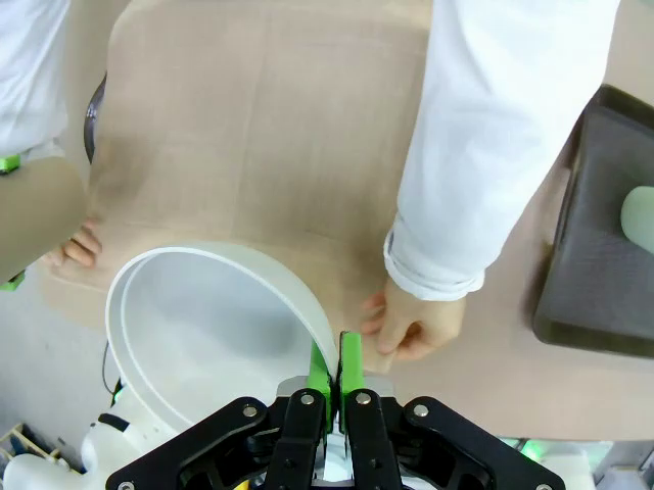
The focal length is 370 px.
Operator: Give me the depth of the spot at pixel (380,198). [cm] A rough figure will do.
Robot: Around 37 centimetres
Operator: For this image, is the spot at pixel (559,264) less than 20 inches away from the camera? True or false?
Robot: True
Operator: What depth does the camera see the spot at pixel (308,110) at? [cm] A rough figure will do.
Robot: Around 35 centimetres
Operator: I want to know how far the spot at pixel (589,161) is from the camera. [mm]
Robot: Around 320 millimetres
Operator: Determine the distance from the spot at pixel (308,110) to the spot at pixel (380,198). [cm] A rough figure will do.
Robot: Around 11 centimetres
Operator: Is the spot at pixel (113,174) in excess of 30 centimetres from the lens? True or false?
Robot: True
